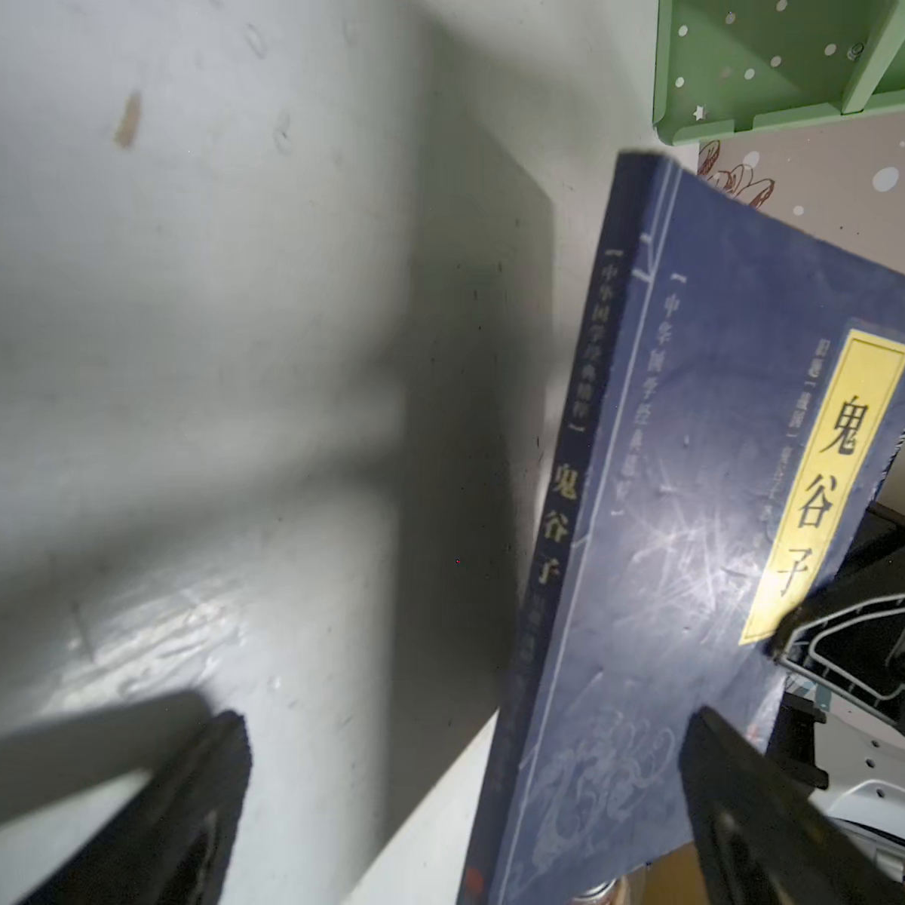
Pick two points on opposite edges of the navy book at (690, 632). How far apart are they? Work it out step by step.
Physical size: about 18.6 cm
Edges: (636, 867), (786, 225)
Apparent size = sqrt((786 - 636)^2 + (867 - 225)^2) = 659 px
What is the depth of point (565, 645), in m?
0.115
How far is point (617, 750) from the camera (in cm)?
14.1
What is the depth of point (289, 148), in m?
0.092
